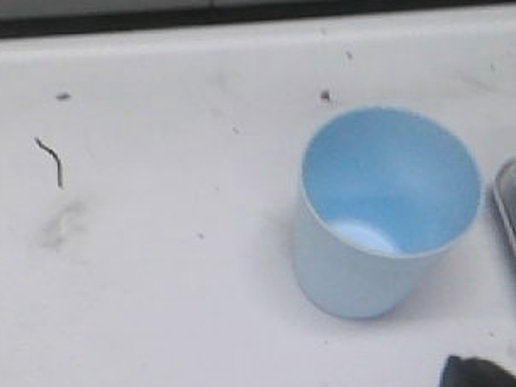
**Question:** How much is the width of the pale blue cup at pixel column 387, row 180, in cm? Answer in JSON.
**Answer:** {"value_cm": 9.4}

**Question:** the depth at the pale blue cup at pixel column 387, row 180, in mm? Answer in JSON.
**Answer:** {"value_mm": 393}

